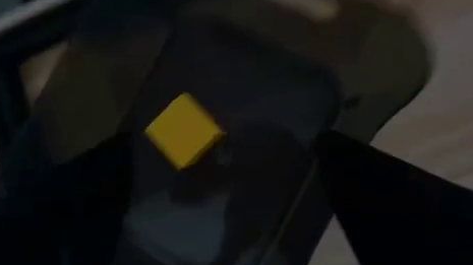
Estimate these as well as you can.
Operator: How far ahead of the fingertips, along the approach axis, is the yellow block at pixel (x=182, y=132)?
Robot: 2.5in
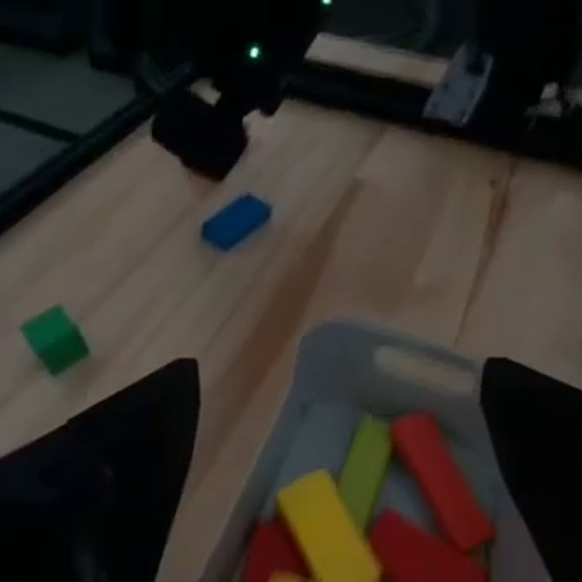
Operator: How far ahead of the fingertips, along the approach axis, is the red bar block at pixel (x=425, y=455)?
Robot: 6.3in
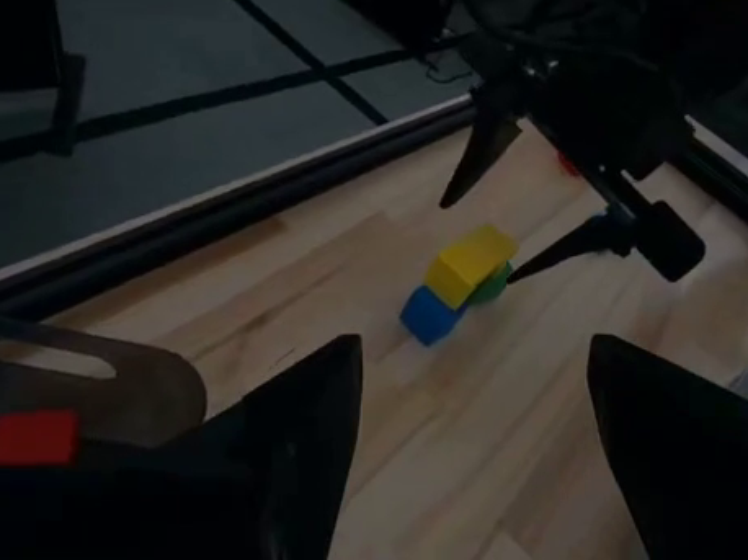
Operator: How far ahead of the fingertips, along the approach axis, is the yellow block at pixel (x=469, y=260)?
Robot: 8.8in
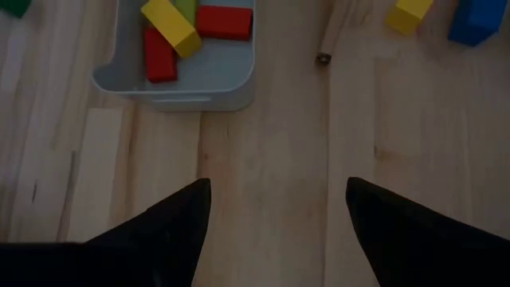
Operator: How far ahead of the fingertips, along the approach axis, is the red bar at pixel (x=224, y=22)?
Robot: 8.3in
